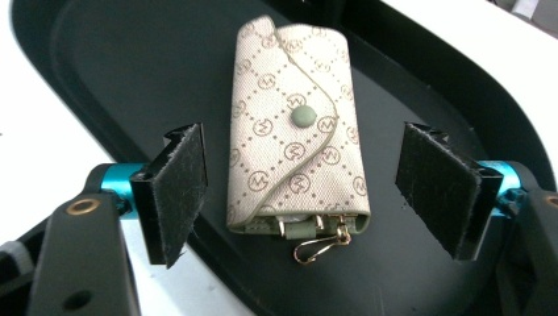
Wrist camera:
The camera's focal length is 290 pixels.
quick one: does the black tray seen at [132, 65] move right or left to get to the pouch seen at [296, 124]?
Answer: right
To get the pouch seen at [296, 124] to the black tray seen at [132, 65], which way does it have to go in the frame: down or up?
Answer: up
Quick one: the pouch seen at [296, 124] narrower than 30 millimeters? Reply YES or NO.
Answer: NO
